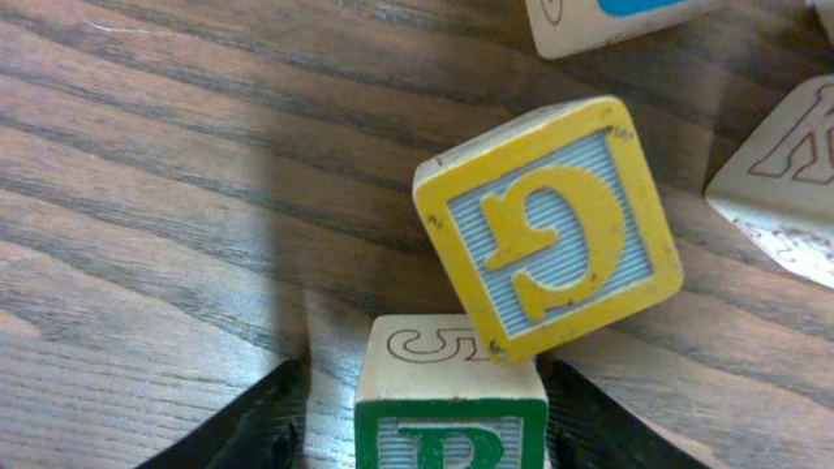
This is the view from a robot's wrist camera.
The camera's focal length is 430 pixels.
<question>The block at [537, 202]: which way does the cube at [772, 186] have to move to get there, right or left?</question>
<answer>left</answer>
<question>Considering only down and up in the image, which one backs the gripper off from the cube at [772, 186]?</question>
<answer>down</answer>
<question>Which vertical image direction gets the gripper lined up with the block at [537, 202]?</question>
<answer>up</answer>
